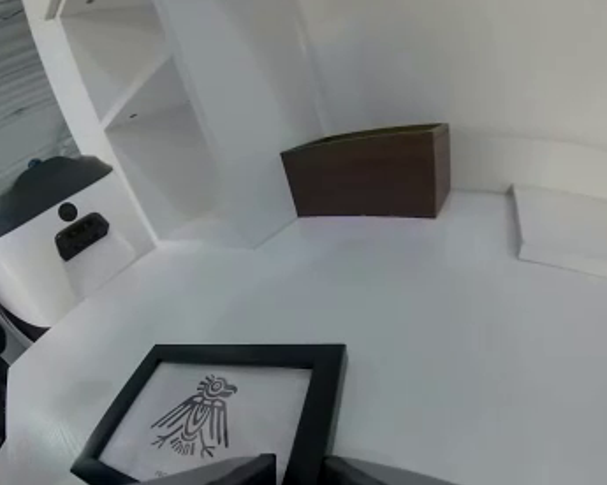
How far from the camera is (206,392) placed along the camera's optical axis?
0.131m

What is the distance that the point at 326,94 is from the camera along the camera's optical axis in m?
0.454

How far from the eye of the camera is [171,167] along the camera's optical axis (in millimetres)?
525

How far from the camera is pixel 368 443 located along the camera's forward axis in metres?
0.098

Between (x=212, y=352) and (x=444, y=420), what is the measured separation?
142mm

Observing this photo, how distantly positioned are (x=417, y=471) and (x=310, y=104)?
483mm

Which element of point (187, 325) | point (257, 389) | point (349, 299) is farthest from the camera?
point (187, 325)

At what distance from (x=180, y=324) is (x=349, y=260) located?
0.176 metres

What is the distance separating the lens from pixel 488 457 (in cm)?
7.6

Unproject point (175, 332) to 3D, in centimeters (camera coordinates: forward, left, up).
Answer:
(22.4, 12.2, -7.9)

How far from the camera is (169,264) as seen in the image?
1.308 ft

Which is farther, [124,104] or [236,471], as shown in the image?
[124,104]

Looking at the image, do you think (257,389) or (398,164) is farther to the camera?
(398,164)

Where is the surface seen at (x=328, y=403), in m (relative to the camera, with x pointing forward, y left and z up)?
(0.113, -0.012, -0.078)

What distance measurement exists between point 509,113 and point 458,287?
11.65 inches

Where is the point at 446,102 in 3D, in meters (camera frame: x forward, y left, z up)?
(0.359, -0.197, 0.209)

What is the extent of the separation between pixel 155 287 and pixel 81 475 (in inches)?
10.38

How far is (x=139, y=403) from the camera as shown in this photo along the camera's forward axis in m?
0.132

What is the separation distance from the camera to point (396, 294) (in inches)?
7.75

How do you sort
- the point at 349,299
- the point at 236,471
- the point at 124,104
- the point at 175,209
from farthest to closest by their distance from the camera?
the point at 175,209, the point at 124,104, the point at 349,299, the point at 236,471

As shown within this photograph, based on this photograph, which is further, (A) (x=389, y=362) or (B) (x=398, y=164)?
(B) (x=398, y=164)

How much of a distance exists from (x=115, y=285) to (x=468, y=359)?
505 millimetres

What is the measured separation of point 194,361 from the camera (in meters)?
0.152
